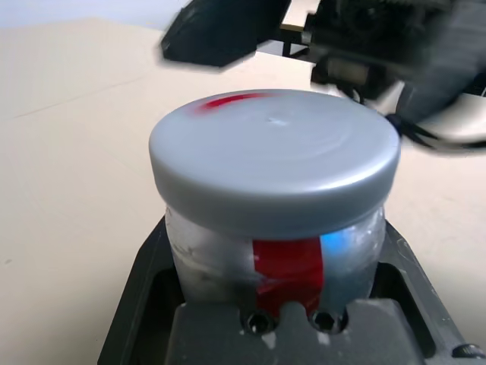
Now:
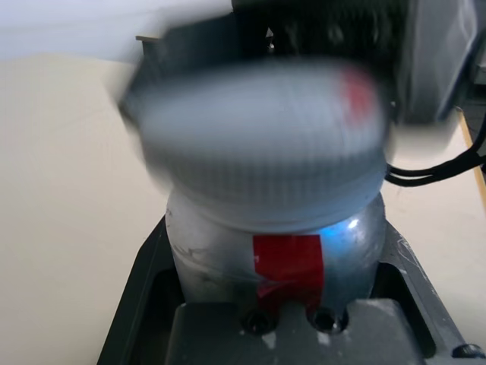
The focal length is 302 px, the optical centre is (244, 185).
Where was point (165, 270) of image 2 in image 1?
on the gripper
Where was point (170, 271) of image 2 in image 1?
on the gripper
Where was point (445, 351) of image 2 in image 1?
on the gripper
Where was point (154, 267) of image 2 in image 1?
on the gripper
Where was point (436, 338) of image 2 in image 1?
on the gripper
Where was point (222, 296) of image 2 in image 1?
on the gripper
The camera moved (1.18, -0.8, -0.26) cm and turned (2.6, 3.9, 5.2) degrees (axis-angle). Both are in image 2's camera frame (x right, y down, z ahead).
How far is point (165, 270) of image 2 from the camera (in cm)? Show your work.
Match in image 1: it moves with the camera, so can't triangulate
Depth by eye ~ 8.0 cm
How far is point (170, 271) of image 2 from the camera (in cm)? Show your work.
Match in image 1: it moves with the camera, so can't triangulate
Depth by eye ~ 8.0 cm
